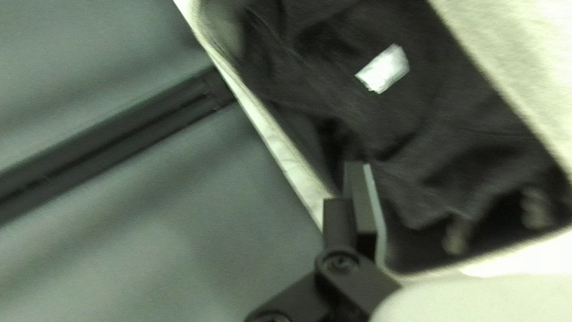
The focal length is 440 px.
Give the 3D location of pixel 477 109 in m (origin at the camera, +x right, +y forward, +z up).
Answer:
(0.131, 0.295, 0.035)

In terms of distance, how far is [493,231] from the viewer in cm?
31.4

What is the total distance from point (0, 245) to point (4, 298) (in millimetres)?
48

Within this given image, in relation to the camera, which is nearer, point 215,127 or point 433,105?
point 433,105

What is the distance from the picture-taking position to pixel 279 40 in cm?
36.7

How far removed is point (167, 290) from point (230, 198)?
133 mm

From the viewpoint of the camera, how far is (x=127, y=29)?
531 mm

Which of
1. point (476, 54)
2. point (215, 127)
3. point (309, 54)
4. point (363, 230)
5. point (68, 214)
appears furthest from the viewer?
point (215, 127)

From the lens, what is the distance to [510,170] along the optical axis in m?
0.291

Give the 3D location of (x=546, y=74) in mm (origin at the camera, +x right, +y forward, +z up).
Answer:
(151, 249, 50)

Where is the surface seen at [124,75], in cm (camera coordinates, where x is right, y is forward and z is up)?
(-18.3, 51.3, 9.7)

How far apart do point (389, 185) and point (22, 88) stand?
36.9 centimetres

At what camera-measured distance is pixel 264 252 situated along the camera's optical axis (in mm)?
549

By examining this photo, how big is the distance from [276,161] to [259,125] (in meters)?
0.057

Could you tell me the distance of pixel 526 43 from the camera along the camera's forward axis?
0.820 feet

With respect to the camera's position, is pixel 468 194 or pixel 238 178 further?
pixel 238 178

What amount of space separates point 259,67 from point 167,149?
197mm

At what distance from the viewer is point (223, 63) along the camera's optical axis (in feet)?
1.265

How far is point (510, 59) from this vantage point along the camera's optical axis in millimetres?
246

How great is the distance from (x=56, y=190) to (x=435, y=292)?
1.462ft

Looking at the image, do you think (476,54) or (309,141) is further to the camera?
(309,141)

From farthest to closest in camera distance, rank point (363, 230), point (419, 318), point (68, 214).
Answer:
point (68, 214)
point (363, 230)
point (419, 318)

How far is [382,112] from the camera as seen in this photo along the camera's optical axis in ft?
1.106
